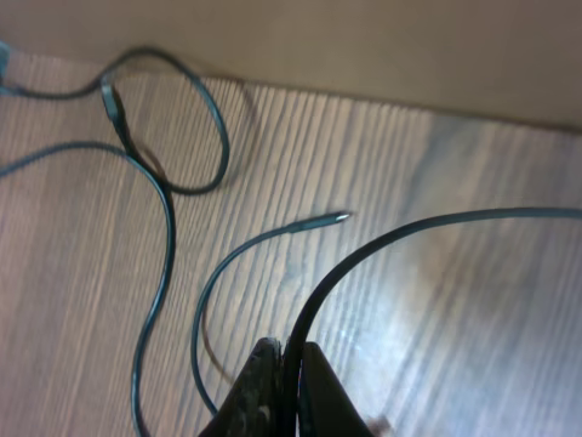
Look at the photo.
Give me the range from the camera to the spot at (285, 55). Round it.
approximately 21 centimetres
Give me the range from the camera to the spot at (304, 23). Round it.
approximately 17 centimetres
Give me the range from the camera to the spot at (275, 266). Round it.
approximately 26 centimetres
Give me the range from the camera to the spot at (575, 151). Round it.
approximately 21 centimetres
